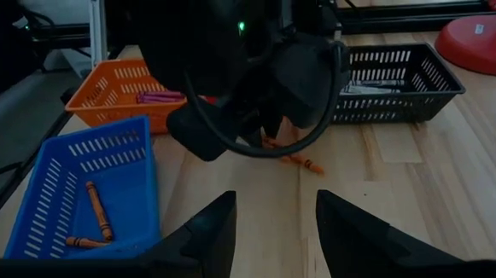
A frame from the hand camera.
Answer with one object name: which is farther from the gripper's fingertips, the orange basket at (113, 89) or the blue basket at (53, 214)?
The orange basket.
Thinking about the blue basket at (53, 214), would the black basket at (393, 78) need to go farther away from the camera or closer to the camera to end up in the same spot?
Closer.
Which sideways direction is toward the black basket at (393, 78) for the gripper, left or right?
Right.
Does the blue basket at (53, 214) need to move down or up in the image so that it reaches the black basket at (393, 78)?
Up.
